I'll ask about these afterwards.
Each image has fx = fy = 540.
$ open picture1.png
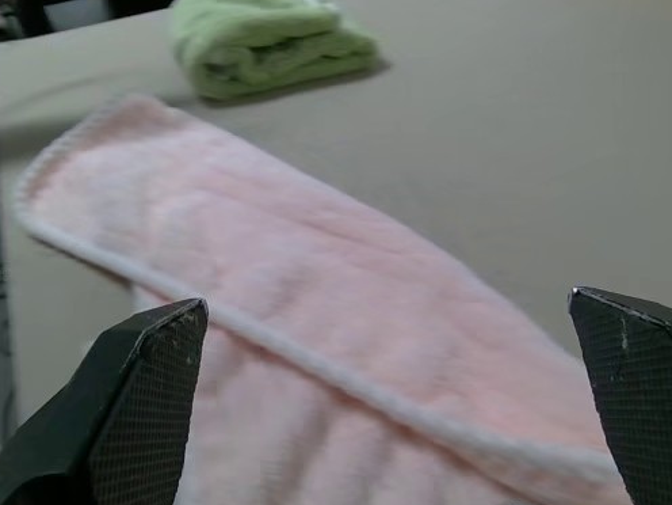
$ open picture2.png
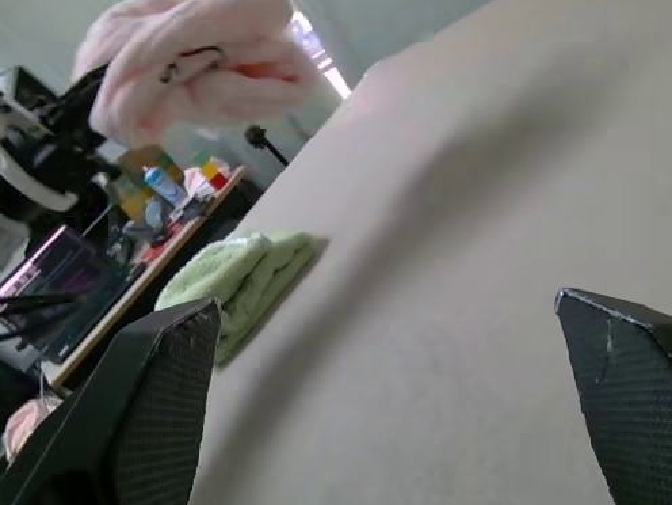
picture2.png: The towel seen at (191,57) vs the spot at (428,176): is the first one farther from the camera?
No

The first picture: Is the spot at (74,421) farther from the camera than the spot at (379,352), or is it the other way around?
spot at (379,352)

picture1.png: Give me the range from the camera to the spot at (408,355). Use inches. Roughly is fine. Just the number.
9

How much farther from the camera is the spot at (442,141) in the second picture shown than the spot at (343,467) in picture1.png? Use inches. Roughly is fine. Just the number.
12

